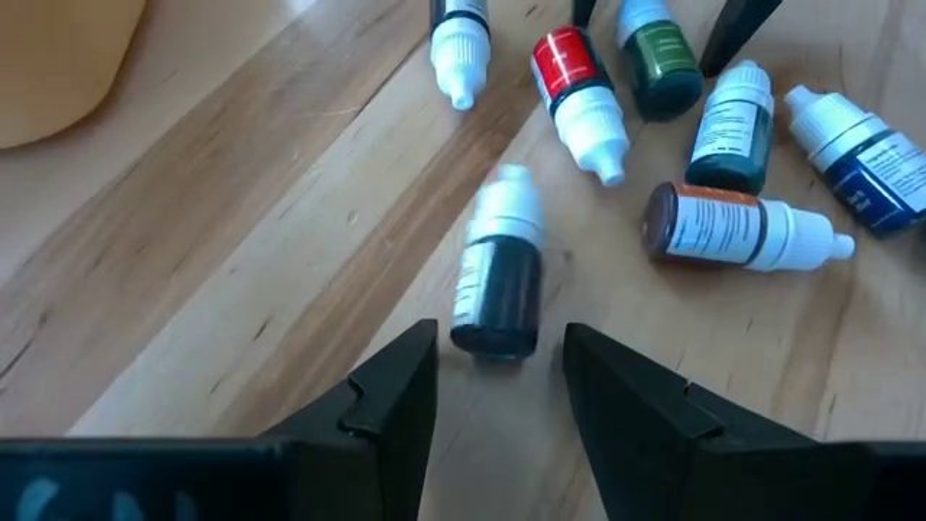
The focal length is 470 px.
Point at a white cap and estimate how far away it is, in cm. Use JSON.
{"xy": [460, 51], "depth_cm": 13.2}
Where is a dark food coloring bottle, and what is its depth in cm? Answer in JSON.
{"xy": [497, 304], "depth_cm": 9.9}
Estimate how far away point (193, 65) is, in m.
0.14
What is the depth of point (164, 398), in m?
0.10
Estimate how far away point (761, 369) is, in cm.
11.1
